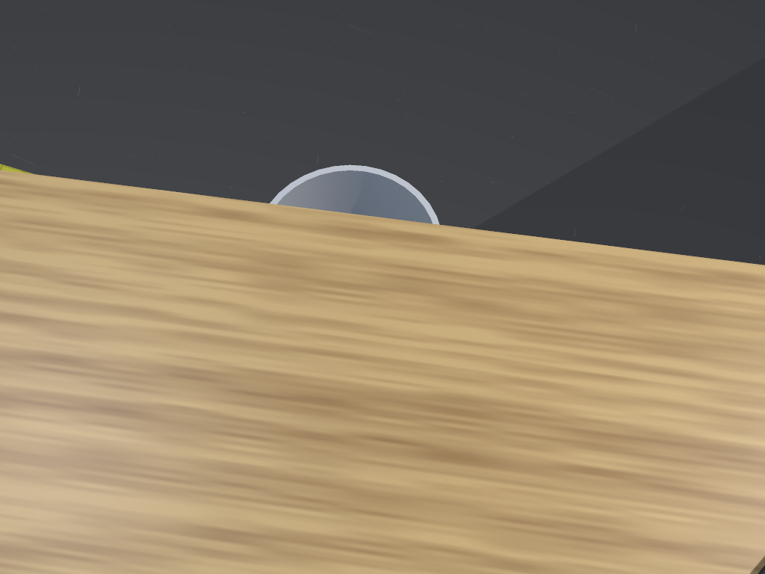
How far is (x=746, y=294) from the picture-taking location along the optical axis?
0.30 metres

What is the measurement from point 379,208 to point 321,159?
2.866ft

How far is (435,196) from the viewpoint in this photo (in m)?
1.35

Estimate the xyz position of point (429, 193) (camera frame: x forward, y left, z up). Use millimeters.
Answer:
(1354, -59, 119)

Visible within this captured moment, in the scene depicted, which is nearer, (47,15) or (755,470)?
(755,470)

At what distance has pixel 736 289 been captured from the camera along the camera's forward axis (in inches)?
11.67

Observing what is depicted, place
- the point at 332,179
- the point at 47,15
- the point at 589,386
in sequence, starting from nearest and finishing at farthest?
the point at 589,386 < the point at 332,179 < the point at 47,15

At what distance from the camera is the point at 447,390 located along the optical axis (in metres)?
0.28

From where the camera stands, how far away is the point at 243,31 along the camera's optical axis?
58.04 inches

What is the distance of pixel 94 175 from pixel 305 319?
3.747 ft

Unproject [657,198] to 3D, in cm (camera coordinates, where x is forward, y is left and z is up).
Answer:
(134.8, -34.8, 11.2)

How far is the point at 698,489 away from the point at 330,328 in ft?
0.34

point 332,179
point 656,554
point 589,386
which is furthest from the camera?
point 332,179

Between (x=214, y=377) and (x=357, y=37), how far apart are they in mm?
1237

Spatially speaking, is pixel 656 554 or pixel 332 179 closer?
pixel 656 554

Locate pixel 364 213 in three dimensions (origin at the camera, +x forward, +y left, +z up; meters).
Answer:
(0.524, 0.009, 0.036)

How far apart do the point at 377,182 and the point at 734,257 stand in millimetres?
917

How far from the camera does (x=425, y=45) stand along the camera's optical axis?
4.790 ft

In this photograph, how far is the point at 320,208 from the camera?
20.33 inches

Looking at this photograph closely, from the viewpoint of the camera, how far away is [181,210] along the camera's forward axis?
0.31 meters

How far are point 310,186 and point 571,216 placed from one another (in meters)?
0.88

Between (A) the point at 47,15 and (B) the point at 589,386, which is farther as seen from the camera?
(A) the point at 47,15

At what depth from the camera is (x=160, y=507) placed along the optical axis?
27.0cm
